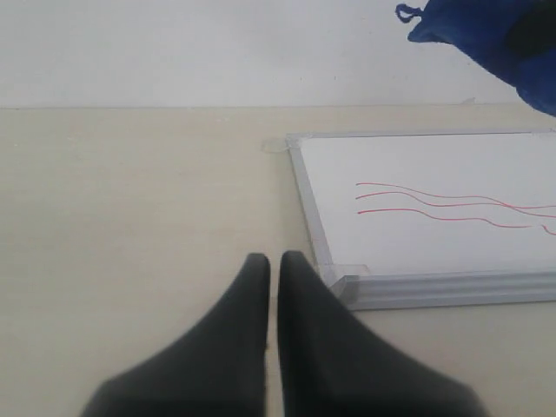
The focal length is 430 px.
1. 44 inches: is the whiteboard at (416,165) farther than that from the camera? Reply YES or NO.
NO
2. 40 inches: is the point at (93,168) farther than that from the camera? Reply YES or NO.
NO
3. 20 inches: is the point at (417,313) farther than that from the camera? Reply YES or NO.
NO
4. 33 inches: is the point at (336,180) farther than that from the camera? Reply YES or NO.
NO
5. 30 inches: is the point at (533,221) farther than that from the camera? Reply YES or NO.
NO
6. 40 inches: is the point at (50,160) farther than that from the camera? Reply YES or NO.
NO
